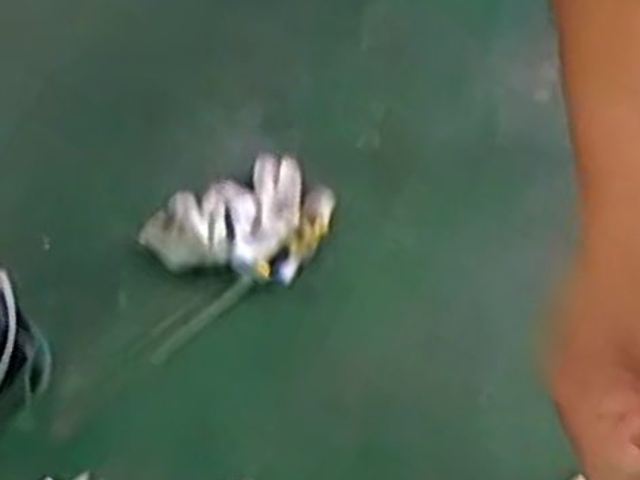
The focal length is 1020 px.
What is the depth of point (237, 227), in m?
1.185
